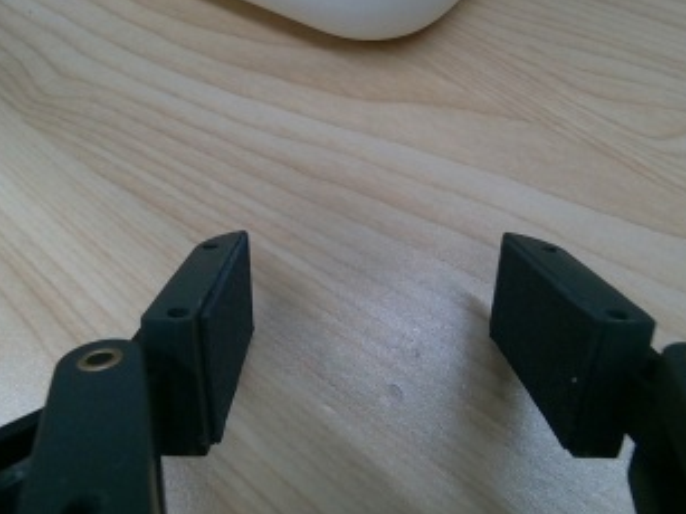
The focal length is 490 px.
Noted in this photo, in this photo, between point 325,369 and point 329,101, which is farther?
point 329,101

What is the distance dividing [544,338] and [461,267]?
40mm

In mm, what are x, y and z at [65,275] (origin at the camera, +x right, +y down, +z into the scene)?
(-65, 4, 113)

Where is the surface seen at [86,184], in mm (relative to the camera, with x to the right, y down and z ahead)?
(-68, -19, 126)

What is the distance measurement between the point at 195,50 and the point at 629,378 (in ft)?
0.478

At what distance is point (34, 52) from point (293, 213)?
104 mm

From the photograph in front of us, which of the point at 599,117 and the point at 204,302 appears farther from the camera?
the point at 599,117

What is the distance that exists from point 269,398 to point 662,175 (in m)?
0.117

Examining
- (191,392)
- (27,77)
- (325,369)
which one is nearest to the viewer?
(191,392)

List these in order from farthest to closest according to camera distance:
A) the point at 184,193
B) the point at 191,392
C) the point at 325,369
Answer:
the point at 184,193, the point at 325,369, the point at 191,392

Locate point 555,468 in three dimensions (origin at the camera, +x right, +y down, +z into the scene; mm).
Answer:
(41, 41, 95)

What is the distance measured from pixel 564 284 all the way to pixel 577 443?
2.3 cm

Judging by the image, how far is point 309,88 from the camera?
14.4 cm

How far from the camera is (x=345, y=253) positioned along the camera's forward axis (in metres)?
0.117

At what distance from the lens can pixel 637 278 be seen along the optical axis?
0.115m

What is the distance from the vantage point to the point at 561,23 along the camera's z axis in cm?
16.1

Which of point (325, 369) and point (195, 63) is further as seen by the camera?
point (195, 63)

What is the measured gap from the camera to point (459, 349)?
0.348 feet

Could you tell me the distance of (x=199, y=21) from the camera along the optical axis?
0.158 m

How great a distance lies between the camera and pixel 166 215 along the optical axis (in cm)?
12.2

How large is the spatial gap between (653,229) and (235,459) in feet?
0.370

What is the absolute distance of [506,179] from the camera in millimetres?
129

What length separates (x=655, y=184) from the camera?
0.129 meters
